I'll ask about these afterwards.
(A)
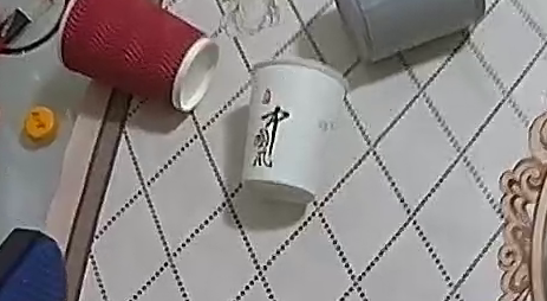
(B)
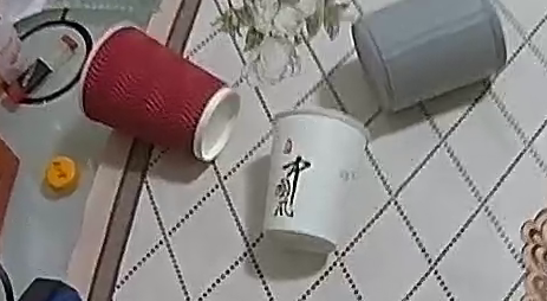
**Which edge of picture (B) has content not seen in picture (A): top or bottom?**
Top

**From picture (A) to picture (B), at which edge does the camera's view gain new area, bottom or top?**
Top

